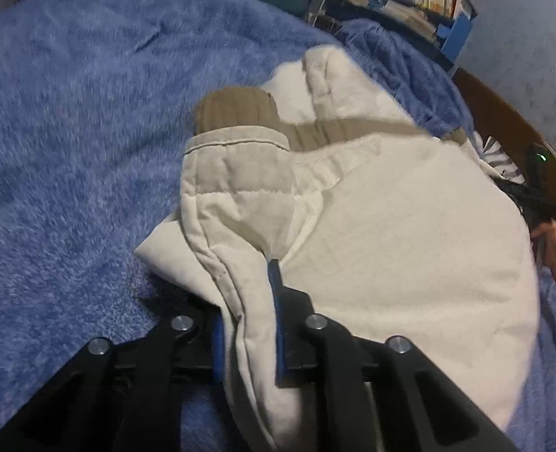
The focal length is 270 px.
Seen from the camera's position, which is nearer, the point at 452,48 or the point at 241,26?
the point at 241,26

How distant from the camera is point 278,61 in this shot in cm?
43.4

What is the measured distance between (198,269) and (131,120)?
0.491 ft

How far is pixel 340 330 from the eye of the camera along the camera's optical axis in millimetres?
78

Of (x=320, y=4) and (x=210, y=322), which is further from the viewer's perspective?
(x=320, y=4)

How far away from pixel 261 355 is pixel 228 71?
32.2cm

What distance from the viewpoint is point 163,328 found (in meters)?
0.07

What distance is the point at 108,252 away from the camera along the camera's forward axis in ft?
0.40

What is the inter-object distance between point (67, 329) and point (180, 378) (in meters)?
0.07

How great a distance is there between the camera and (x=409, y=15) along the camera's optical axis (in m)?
0.85

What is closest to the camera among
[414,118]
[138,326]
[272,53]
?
[138,326]

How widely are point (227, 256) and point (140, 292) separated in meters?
0.06

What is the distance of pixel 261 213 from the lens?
4.16 inches

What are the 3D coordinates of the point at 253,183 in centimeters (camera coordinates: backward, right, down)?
(-10.1, -0.9, -1.6)

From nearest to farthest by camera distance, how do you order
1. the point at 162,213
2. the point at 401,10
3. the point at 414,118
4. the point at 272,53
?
the point at 162,213 → the point at 272,53 → the point at 414,118 → the point at 401,10

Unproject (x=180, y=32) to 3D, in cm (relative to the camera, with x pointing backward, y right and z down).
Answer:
(-38.3, -16.9, -34.8)

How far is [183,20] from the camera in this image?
39.2 centimetres

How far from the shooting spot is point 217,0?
0.44 meters

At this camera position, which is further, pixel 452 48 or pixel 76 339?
pixel 452 48

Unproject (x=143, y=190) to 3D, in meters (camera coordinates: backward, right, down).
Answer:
(-0.156, -0.084, -0.021)

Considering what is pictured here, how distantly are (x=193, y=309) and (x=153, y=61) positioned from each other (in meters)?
0.29

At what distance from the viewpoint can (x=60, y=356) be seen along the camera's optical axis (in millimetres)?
80
